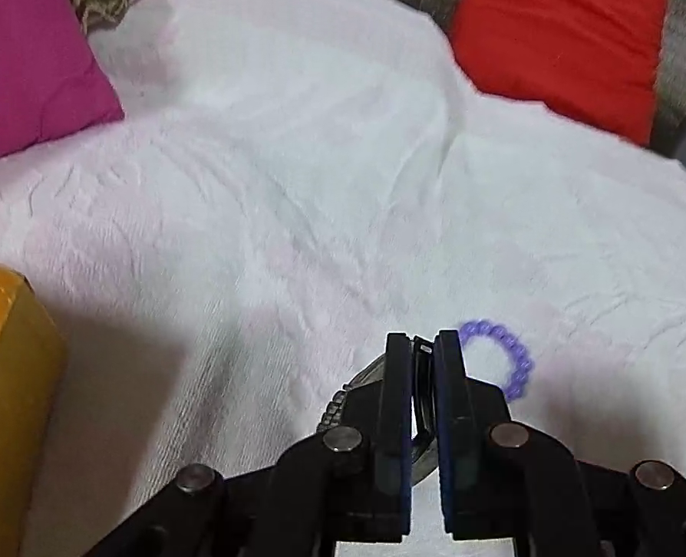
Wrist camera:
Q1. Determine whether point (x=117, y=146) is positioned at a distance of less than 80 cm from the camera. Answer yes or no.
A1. yes

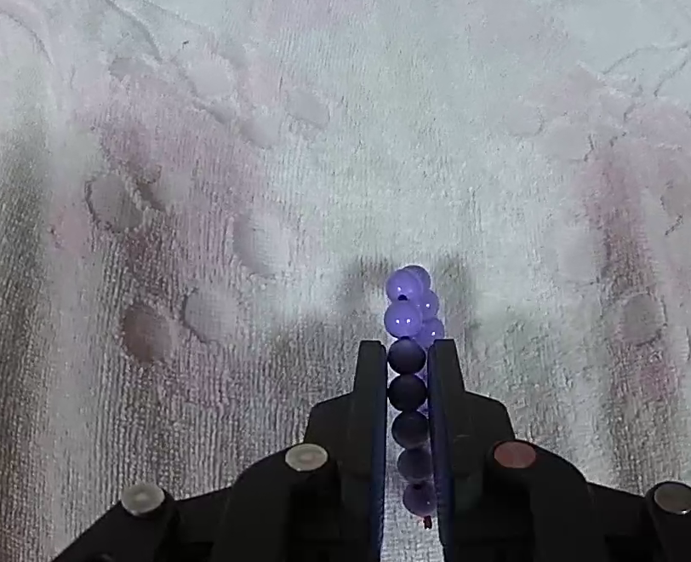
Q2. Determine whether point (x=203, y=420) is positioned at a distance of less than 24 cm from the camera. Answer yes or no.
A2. yes

